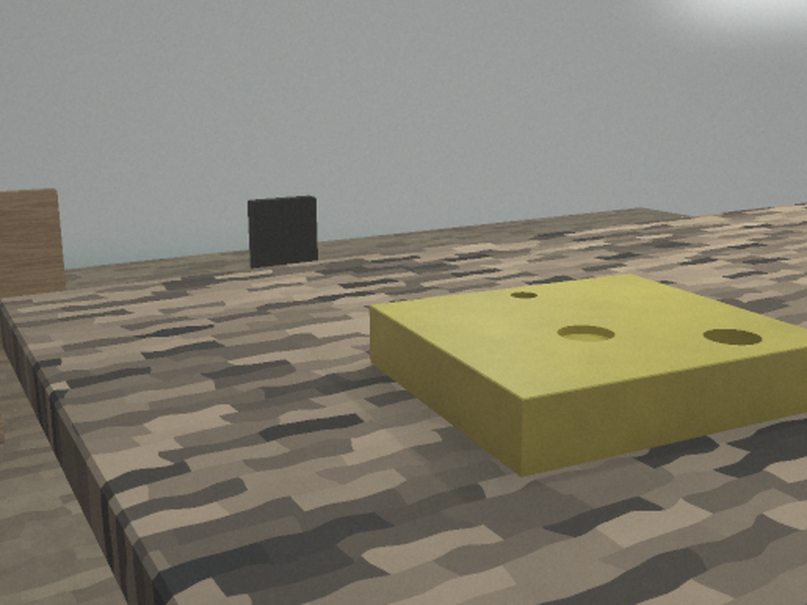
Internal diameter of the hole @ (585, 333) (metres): 0.023
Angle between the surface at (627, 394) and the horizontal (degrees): 90
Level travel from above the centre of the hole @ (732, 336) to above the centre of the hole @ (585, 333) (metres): 0.057
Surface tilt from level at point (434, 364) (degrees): 90
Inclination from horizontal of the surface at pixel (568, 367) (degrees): 0
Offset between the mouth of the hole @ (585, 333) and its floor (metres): 0.004
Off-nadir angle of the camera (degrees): 75
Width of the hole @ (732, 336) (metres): 0.022
